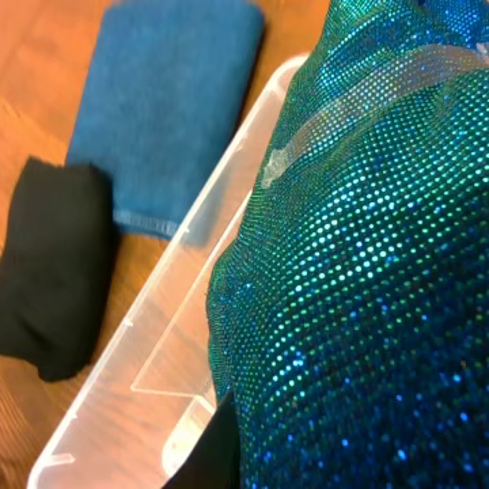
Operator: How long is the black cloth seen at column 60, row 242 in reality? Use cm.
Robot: 22.8 cm
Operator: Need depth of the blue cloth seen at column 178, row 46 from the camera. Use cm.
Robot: 49.0 cm
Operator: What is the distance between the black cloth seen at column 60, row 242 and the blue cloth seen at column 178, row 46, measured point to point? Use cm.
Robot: 25.2 cm
